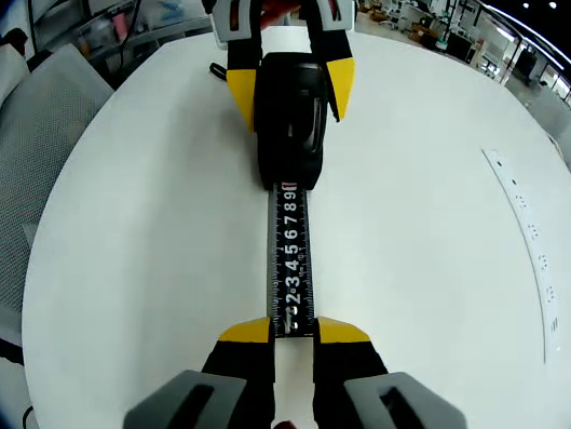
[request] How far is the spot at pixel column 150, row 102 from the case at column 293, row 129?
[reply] around 25.0 centimeters
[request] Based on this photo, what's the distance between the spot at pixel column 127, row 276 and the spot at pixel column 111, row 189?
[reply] around 9.5 centimeters
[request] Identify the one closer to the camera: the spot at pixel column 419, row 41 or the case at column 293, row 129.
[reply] the case at column 293, row 129
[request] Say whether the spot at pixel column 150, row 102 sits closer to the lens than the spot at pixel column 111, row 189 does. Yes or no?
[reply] no
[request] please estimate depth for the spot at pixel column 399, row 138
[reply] around 21.4 centimeters
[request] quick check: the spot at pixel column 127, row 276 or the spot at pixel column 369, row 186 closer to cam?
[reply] the spot at pixel column 127, row 276
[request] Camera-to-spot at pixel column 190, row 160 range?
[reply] around 19.1 centimeters
